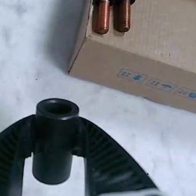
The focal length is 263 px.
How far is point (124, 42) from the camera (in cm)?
22.8
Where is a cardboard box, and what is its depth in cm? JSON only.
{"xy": [152, 81], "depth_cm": 18.9}
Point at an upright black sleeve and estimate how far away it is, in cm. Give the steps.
Pixel: (55, 146)
Edge pixels: (54, 184), (58, 98)
Apparent size = √((58 − 54)² + (184 − 98)²) = 86 px
True size ≈ 4.2 cm
Distance from the camera = focal length × true size / apparent size = 263 × 4.2 / 86 = 12.8 cm
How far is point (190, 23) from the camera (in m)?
0.254
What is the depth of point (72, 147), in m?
0.123
